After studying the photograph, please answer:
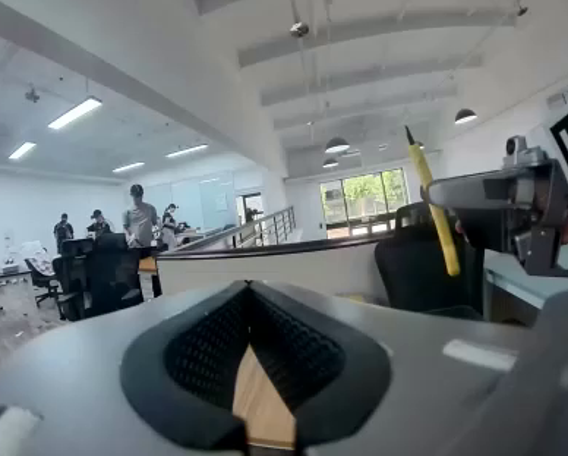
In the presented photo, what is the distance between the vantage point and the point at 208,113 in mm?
2026

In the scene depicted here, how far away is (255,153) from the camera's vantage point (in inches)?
150.66

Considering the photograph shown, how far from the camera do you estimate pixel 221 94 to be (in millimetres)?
2389

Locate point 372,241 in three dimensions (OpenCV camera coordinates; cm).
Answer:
(47.9, 8.1, 119.5)

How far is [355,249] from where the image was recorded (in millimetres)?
1212

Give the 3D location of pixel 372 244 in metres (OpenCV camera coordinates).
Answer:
(0.481, 0.097, 1.200)

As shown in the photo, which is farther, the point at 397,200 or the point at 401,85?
the point at 397,200

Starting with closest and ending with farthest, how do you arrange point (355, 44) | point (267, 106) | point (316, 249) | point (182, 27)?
point (316, 249) < point (182, 27) < point (355, 44) < point (267, 106)

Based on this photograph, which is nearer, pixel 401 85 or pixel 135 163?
pixel 401 85

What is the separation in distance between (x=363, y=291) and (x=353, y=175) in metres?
6.129

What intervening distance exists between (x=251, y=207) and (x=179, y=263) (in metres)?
4.944

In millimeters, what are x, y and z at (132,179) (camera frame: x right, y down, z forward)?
(-4939, -1412, 6070)

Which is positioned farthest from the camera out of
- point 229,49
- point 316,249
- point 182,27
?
point 229,49

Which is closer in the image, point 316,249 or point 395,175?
point 316,249

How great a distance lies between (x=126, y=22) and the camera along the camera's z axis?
80.8 cm

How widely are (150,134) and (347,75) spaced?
5457 mm

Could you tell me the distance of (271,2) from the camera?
1.948 metres

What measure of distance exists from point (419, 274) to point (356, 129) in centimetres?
670.9

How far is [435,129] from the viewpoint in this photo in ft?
21.512

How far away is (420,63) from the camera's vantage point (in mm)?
4016

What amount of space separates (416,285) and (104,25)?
87.43 inches

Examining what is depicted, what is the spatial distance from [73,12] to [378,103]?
6.887 m

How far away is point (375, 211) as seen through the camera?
6825 mm
